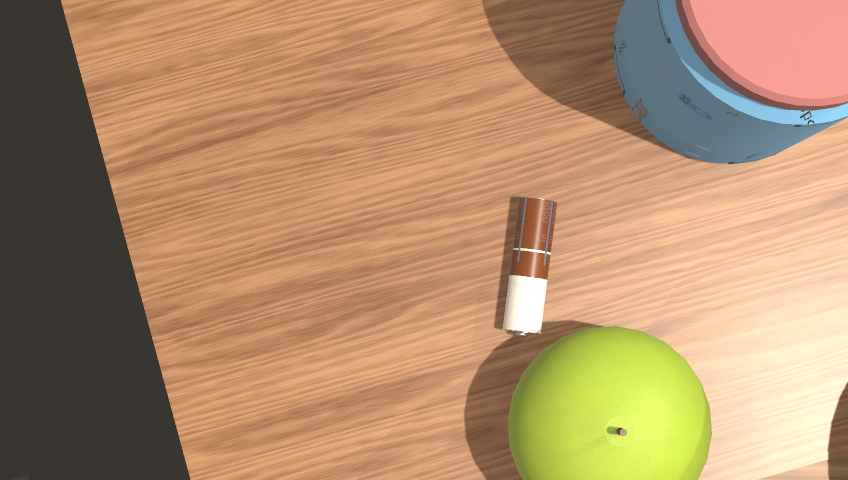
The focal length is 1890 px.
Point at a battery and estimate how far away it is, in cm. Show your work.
Position in the image: (529, 266)
Endpoints: (521, 335), (538, 198)
Size in the image = √((538 − 521)² + (335 − 198)²) = 138 px
Actual size ≈ 5.1 cm
Depth = focal length × actual size ÷ size in the image = 1890 × 5.1 ÷ 138 = 69.8 cm
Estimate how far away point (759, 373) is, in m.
0.71
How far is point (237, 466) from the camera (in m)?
0.71
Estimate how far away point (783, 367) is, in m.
0.71
